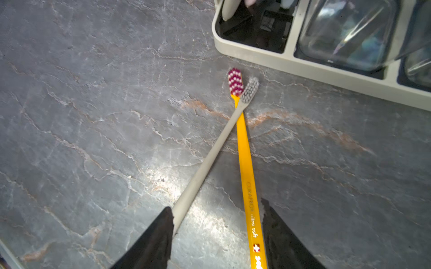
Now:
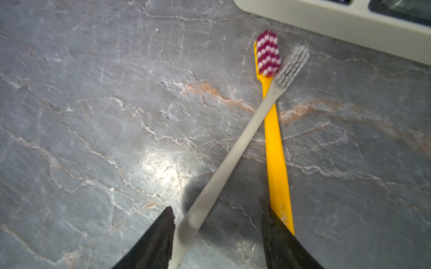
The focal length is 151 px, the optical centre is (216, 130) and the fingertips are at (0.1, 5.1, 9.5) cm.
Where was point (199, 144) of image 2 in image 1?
[193, 143]
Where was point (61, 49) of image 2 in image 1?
[98, 78]
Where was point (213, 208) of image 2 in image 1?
[201, 188]
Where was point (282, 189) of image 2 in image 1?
[249, 174]
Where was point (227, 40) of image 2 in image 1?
[212, 72]
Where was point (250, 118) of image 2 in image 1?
[226, 124]
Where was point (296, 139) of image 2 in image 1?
[259, 138]
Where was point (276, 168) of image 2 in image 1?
[244, 159]
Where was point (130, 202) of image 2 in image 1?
[142, 186]
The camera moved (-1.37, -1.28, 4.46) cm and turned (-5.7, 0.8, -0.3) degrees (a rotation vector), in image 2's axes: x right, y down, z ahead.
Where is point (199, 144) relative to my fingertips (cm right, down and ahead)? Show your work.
Match in image 1: (193, 143)
Lens distortion: small, but non-square pixels can throw off triangulation
Estimated depth ≈ 10.6 cm
Right of the camera = (x − centre x) × depth / focal length = (199 − 216) × 10.6 / 151 = -1.2 cm
Down from the camera = (y − centre y) × depth / focal length = (144 − 130) × 10.6 / 151 = 1.0 cm
From the fingertips = (right, down, depth) − fingertips = (-1.2, 1.0, 10.6) − (0.1, 5.1, 9.5) = (-1.3, -4.1, 1.1) cm
Would closing now pinch that exact spot? no
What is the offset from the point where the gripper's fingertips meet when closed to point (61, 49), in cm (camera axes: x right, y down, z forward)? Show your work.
Match in image 1: (98, 78)
Lens distortion: small
Corrected for the turn = (98, 78) rotated by (5.7, -0.8, 0.3) degrees = (90, 59)
Parallax in x = 90 − 61 = 29 px
Pixels from centre = 90 − 216 = -126 px
Depth = (focal length × move right − pixels from centre × move ahead) / parallax = (151 × (-1.37) − (-126) × 4.46) / 29 = (-206.87 − (-561.96)) / 29 = 355.09 / 29 = 12.2 cm
Right of the camera ≈ -12.6 cm
Down from the camera ≈ -6.1 cm
From the fingertips = (right, down, depth) − fingertips = (-12.6, -6.1, 12.2) − (0.1, 5.1, 9.5) = (-12.7, -11.2, 2.7) cm
Would closing now pinch that exact spot? no
